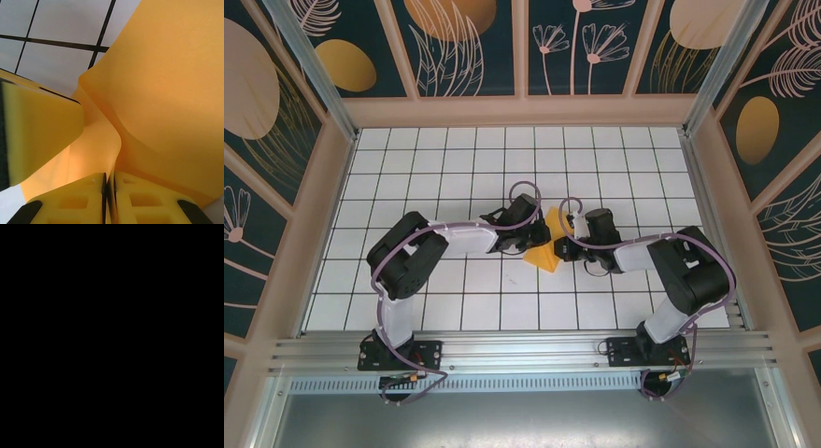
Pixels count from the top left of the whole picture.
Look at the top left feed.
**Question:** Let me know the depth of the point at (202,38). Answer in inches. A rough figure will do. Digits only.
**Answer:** 3

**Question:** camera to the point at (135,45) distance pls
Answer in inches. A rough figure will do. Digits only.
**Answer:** 4

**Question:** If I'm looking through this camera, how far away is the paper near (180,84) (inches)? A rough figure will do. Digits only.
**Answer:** 3

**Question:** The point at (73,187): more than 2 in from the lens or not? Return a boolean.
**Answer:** true

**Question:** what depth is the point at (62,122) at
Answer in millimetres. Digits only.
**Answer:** 77

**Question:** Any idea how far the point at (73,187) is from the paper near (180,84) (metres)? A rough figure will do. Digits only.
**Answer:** 0.07

